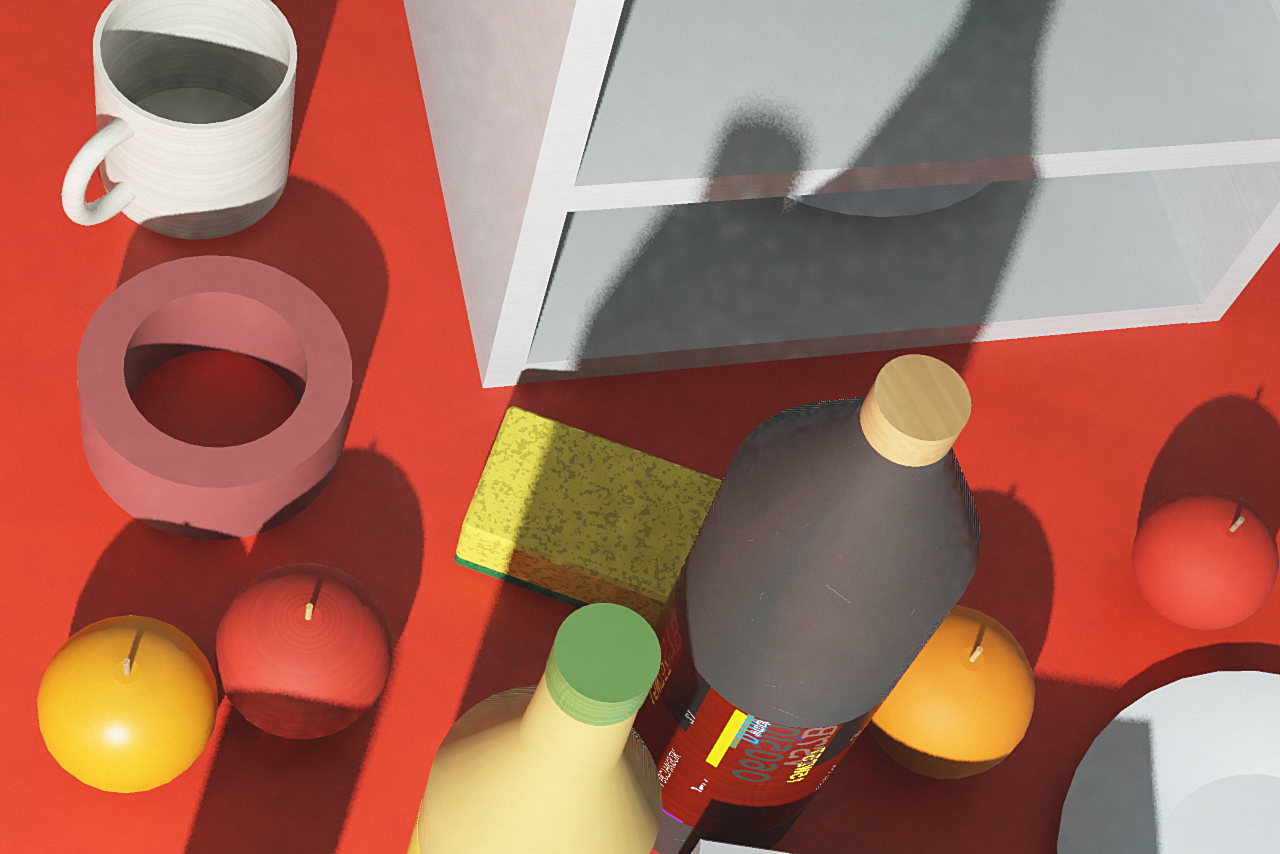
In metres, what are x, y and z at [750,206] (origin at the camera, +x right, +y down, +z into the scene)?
(0.053, -0.106, 1.039)

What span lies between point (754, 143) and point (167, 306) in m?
0.259

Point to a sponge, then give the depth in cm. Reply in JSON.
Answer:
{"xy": [582, 516], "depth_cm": 91.9}

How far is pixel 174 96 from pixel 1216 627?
1.774ft

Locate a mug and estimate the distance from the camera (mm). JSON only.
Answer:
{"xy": [190, 85], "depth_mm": 1027}

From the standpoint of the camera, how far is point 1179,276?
106.7 centimetres

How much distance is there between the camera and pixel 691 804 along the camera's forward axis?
0.837 meters

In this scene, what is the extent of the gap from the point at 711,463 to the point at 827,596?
0.305 meters

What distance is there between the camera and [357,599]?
85.5 centimetres

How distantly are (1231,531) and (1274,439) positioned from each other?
0.121 metres

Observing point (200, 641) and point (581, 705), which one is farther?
point (200, 641)

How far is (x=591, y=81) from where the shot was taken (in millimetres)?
796

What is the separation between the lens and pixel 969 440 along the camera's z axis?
1.017 m

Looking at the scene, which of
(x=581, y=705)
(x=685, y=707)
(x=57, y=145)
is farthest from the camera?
(x=57, y=145)

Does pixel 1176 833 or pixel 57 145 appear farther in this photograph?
pixel 57 145

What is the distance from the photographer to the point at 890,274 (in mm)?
1035

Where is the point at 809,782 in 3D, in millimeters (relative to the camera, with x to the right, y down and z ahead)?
(64, 135, 818)

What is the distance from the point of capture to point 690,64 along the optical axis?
0.897 meters

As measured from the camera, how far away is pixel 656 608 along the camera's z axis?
91.5 cm
